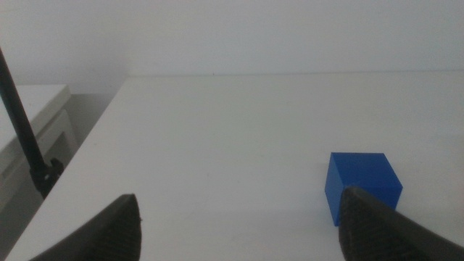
- Is the gap between the fingertips and the black rod located at 10,97 smaller than 96 cm? Reply YES or NO.
- YES
- What left-right shift would put the TCP in line with the blue cube located at 361,170?
- 11.4 cm right, more or less.
- Would the gripper still be short of the blue cube located at 361,170 after advancing 30 cm in the direction it points? Reply YES or NO.
- NO
